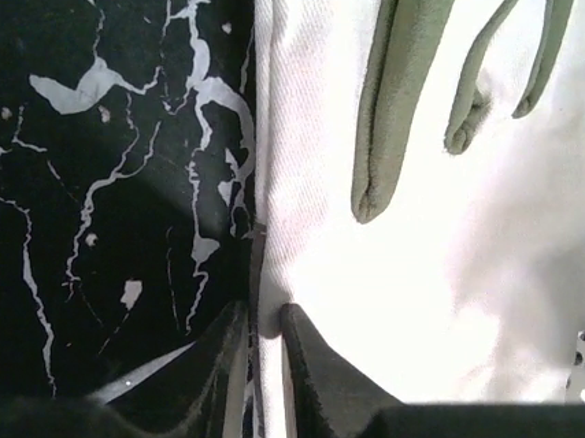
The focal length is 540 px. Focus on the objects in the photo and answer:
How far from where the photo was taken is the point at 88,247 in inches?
4.35

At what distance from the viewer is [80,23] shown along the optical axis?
0.094 metres

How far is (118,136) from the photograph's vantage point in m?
0.107

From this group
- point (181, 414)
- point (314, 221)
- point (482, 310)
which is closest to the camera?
point (181, 414)

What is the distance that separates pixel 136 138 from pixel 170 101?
11 millimetres

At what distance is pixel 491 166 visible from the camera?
185mm

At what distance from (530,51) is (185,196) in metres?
0.124

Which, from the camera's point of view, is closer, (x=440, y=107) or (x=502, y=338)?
(x=440, y=107)

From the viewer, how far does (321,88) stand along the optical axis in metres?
0.126

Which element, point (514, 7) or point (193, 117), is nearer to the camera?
point (193, 117)

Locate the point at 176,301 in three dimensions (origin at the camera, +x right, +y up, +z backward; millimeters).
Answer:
(-29, -21, -133)

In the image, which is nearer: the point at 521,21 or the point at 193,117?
the point at 193,117

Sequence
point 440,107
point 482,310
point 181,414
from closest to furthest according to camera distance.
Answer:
point 181,414
point 440,107
point 482,310

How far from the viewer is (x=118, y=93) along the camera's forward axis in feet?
0.340

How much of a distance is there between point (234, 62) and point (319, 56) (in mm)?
19

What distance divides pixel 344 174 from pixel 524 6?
8.2 cm

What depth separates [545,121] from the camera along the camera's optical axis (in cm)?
19.0

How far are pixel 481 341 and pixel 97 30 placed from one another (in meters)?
0.175

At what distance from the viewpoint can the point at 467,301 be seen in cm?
19.9

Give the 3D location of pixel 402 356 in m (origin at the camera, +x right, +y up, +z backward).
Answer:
(0.039, -0.049, -0.191)

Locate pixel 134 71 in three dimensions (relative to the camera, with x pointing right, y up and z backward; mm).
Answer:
(-31, 29, -104)

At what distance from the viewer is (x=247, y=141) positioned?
5.14 inches

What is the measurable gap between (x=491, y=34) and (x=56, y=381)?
0.501 ft
